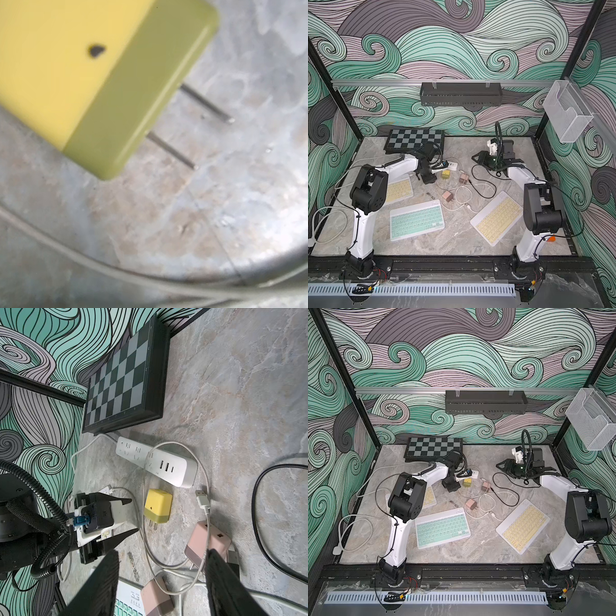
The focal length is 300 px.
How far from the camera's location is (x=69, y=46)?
6.5cm

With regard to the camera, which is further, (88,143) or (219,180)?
(219,180)

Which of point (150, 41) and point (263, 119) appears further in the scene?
point (263, 119)

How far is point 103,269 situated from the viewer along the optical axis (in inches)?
4.00

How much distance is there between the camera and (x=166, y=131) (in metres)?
0.096

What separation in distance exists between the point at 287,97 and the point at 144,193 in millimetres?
47

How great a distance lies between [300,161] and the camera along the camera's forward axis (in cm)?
10.3

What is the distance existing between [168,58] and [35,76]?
0.098 ft

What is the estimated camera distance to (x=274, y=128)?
0.100 meters

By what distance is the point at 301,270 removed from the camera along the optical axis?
11.0 centimetres

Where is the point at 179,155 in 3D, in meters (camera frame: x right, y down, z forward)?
(0.007, 0.000, 0.098)

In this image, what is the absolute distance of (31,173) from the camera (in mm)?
94

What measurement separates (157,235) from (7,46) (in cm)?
7.1

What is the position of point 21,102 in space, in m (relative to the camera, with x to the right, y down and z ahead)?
(-0.031, -0.012, 0.067)

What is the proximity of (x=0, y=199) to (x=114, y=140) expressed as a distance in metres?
0.052

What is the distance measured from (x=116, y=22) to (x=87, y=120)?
21 millimetres

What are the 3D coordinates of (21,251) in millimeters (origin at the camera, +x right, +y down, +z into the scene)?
(-47, 33, 98)

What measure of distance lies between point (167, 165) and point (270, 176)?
0.099 ft

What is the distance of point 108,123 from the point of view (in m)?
0.070

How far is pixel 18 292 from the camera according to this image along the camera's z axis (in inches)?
3.97
